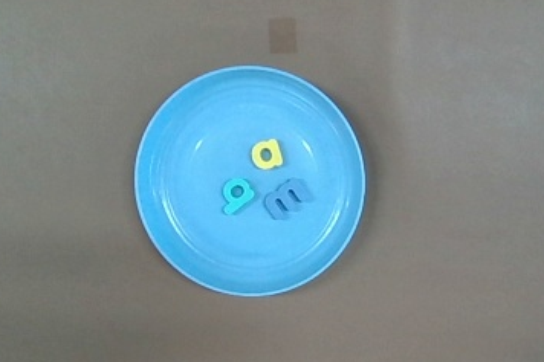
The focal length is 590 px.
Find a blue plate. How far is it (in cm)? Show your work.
Pixel: (184, 240)
Edge pixels: (135, 181), (365, 181)
Apparent size = 365 - 135 = 230 px
Physical size ≈ 19.9 cm
Depth = focal length * physical size / apparent size = 590 * 19.9 / 230 = 51.0 cm
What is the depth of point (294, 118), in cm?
52.0
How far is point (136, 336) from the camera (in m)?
0.551
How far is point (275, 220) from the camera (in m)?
0.533
